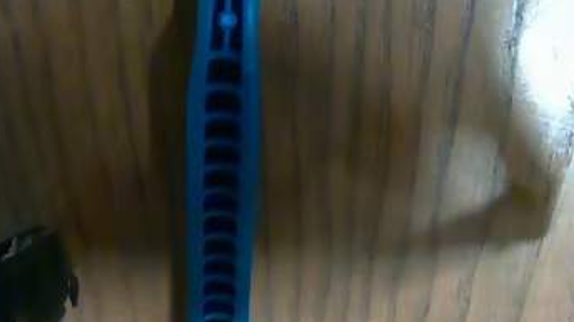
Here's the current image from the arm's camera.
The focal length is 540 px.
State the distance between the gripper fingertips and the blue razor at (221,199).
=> 23 mm
